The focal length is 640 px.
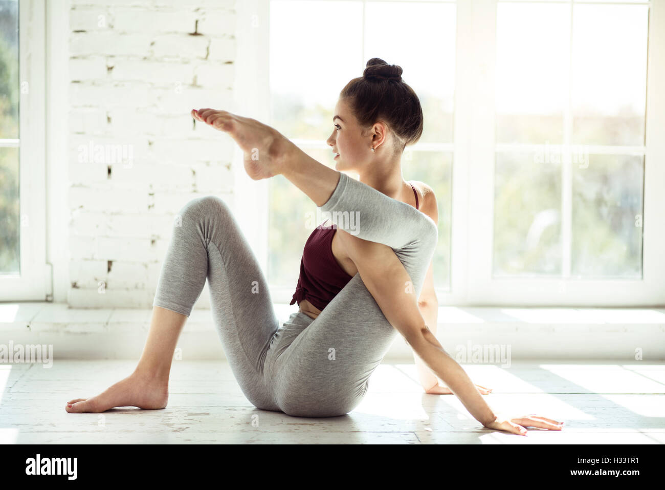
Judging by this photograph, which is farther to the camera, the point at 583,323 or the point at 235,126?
the point at 583,323

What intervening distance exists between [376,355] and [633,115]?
2.13 m

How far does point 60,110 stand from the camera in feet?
9.53

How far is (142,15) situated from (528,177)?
74.8 inches

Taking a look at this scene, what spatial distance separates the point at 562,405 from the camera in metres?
2.05

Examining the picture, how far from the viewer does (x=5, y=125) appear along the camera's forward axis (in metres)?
2.89

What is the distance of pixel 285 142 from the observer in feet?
4.48

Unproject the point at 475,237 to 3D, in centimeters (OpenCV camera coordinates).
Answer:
(68, -3, 302)

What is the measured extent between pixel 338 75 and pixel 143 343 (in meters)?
1.48

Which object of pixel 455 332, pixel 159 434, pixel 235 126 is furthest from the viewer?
pixel 455 332

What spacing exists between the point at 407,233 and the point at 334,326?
12.0 inches

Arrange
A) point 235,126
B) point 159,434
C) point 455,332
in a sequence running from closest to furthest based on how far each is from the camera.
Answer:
point 235,126
point 159,434
point 455,332

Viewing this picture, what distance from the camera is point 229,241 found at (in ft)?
5.77

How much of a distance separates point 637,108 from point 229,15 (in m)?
1.97

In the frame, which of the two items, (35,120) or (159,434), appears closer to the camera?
(159,434)

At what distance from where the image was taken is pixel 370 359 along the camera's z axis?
1.70 meters

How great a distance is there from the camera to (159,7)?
9.05 feet

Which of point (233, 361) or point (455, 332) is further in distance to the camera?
point (455, 332)

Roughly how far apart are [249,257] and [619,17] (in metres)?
2.31

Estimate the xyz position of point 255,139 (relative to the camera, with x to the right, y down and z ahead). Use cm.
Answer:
(-16, -22, 134)

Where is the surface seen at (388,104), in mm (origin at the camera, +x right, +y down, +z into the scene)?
(147, -367, 1679)

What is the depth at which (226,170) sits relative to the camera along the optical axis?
2811mm

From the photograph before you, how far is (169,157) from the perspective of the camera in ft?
9.17
